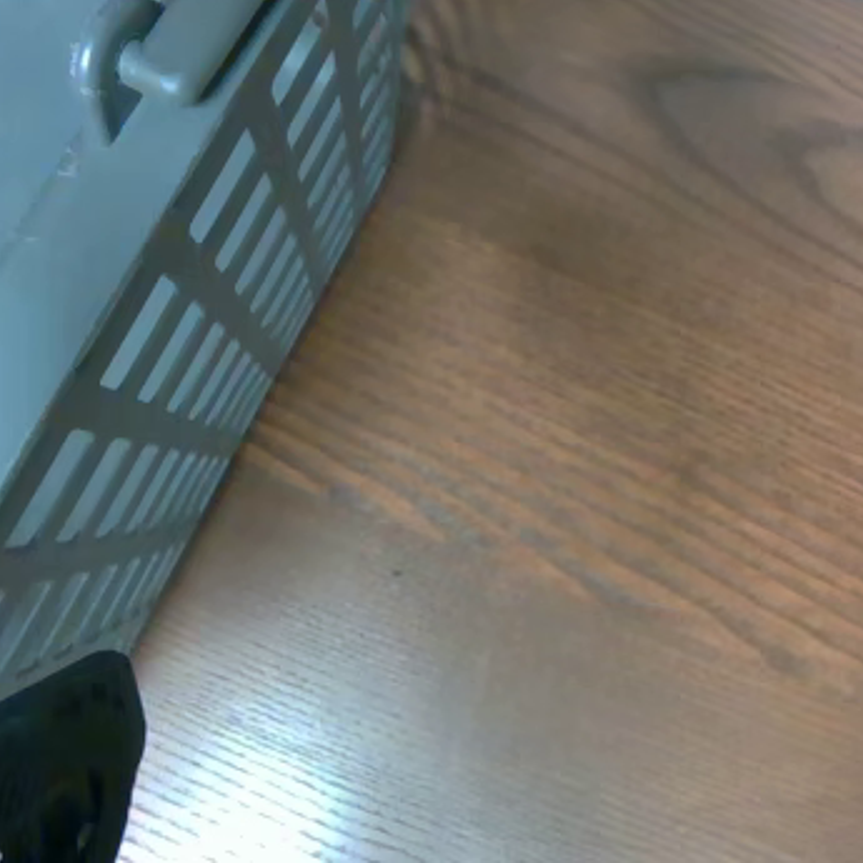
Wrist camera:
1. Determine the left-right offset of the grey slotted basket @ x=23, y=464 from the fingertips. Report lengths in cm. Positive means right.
-8.3
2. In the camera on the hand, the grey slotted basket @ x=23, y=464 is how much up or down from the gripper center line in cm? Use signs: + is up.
0.6
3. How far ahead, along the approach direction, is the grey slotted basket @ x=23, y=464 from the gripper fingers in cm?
4.5
